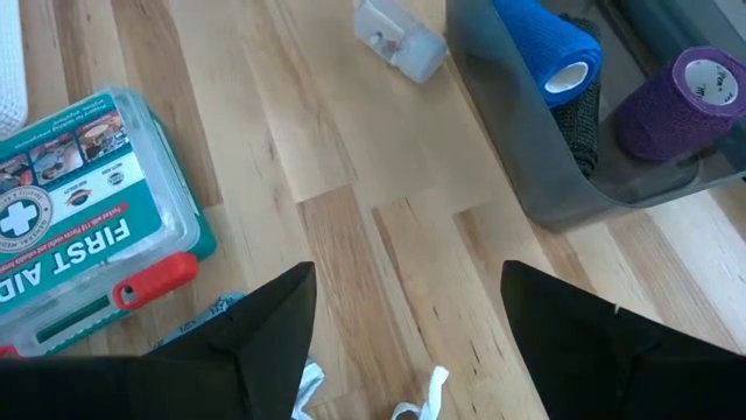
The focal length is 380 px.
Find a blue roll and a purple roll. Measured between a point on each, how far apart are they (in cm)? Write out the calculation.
Blue roll: pixel (561, 51), depth: about 18.7 cm
Purple roll: pixel (684, 109), depth: about 20.2 cm
Gap in the image plane: about 7.8 cm
Depth gap = 20.2 - 18.7 = 1.5 cm
Straight-line distance = sqrt(gap in the image plane^2 + depth gap^2) = sqrt(7.8^2 + 1.5^2) = 7.9 cm
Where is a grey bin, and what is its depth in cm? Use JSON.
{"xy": [565, 200], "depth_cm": 18.9}
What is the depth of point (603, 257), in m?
0.23
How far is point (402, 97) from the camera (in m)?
0.27
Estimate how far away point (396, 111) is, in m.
0.27
